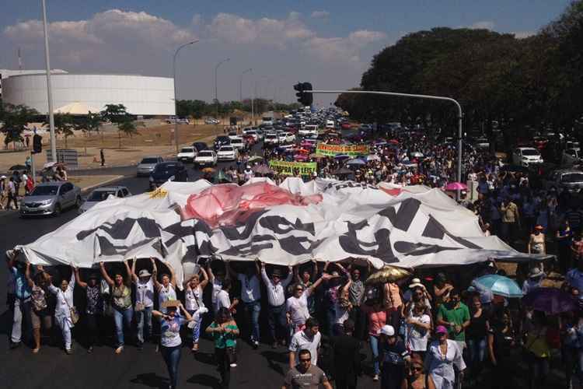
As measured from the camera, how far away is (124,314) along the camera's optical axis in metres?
11.0

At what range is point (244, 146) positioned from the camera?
2458 inches

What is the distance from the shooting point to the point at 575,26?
30.4 meters

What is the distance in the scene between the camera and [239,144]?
60.1 metres

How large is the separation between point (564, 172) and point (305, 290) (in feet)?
67.8

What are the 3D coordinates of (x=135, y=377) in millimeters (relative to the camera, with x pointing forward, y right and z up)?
(9945, -2510, -2948)

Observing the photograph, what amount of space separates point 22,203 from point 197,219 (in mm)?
16372

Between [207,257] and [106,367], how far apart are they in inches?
104

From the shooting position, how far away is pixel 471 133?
251 feet

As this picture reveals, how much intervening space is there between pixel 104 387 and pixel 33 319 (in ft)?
7.45

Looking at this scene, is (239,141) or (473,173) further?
(239,141)

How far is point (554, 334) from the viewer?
853 cm

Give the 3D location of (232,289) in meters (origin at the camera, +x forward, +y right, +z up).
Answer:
(11.93, -1.15, -1.84)

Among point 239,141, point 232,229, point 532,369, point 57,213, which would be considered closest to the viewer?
point 532,369

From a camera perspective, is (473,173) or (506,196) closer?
(506,196)

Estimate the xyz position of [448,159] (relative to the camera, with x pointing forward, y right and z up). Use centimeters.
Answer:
(3512, 895, 197)

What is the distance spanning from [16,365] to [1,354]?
2.24 feet

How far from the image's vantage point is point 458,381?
8.08m

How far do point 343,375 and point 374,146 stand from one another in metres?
37.1

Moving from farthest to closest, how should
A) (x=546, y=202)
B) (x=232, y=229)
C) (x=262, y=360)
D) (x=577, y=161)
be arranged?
(x=577, y=161), (x=546, y=202), (x=232, y=229), (x=262, y=360)

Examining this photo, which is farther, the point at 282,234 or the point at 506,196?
the point at 506,196

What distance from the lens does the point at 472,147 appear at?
146ft

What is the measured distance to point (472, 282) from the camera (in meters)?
10.2
